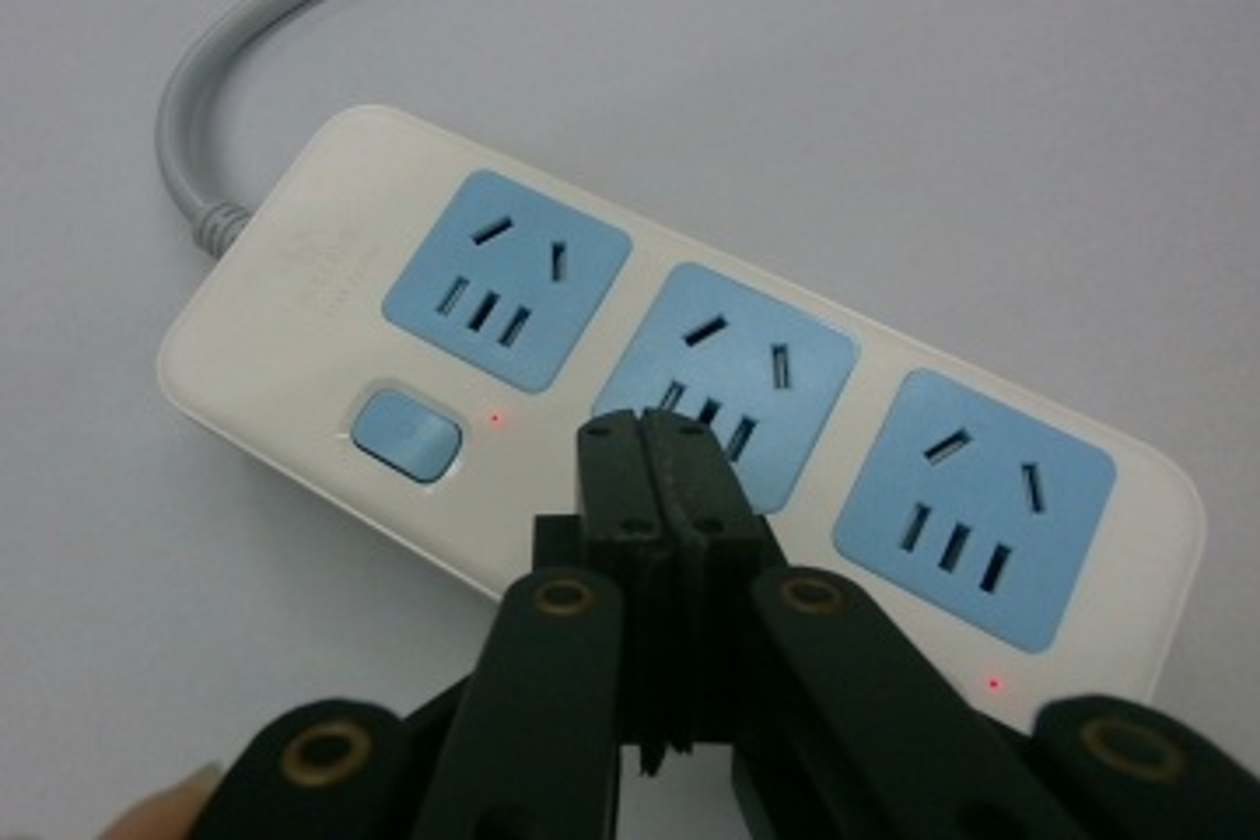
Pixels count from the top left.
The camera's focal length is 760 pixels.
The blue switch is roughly 1.2 cm across.
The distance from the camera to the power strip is 12.5 cm.
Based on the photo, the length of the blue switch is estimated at 1.9 cm.
